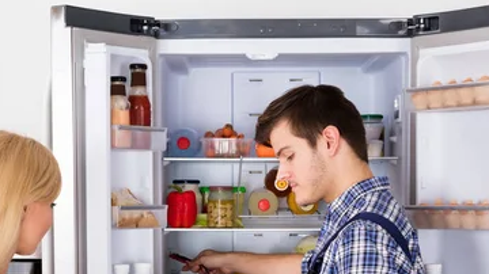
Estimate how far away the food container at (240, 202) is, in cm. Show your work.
Endpoints: (239, 186), (239, 223)
Real size ≈ 12.1 cm
Size in pixels = 223 − 186 = 37 px
Focal length ≈ 910 px
Distance from the camera = focal length × real size / size in pixels = 910 × 12.1 / 37 = 297.6 cm
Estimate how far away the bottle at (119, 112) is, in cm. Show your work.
Endpoints: (119, 75), (121, 148)
Real size ≈ 19.8 cm
Size in pixels = √((121 − 119)² + (148 − 75)²) = 73 px
Distance from the camera = focal length × real size / size in pixels = 910 × 19.8 / 73 = 246.8 cm
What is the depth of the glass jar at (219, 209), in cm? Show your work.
Endpoints: (220, 186), (220, 228)
Real size ≈ 13.4 cm
Size in pixels = 228 − 186 = 42 px
Distance from the camera = focal length × real size / size in pixels = 910 × 13.4 / 42 = 290.3 cm
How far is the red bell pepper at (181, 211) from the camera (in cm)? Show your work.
Endpoints: (181, 191), (181, 228)
Real size ≈ 11.5 cm
Size in pixels = 228 − 191 = 37 px
Distance from the camera = focal length × real size / size in pixels = 910 × 11.5 / 37 = 282.8 cm
